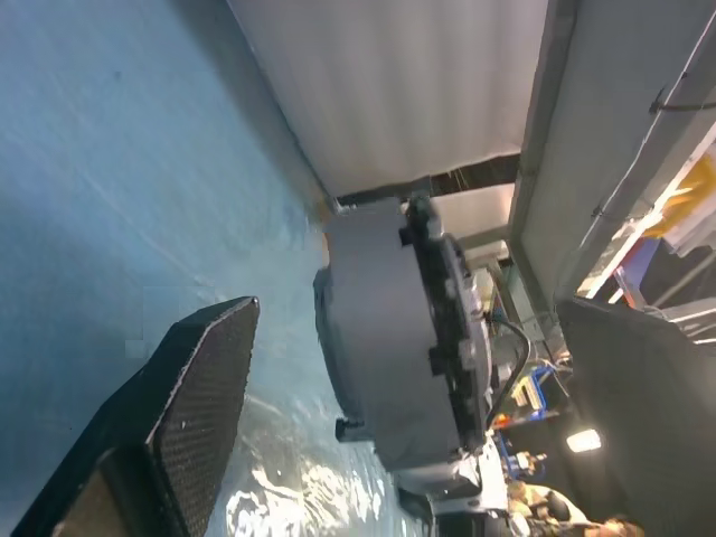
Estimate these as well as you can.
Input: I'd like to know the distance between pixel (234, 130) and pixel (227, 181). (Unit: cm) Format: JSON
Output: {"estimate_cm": 10.0}
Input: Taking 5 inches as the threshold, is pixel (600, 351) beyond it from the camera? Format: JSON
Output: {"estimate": false}
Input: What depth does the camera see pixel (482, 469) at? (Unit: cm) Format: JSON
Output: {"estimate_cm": 33.7}
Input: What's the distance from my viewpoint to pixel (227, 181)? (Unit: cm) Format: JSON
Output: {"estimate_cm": 39.6}
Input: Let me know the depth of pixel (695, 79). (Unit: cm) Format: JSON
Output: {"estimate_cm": 34.1}
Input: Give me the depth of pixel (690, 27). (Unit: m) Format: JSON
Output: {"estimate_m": 0.336}
